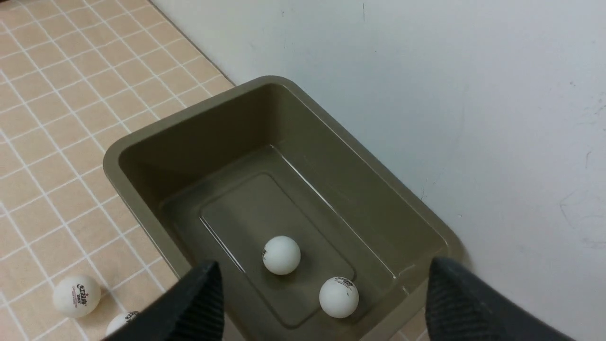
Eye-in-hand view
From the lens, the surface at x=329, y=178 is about 0.512 meters away.
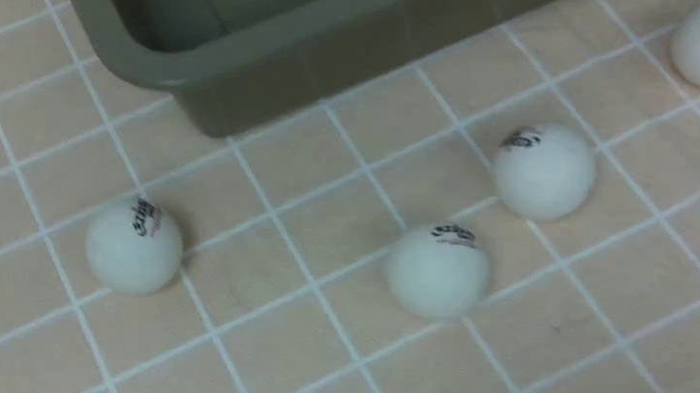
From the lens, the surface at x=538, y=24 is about 0.453 meters away.
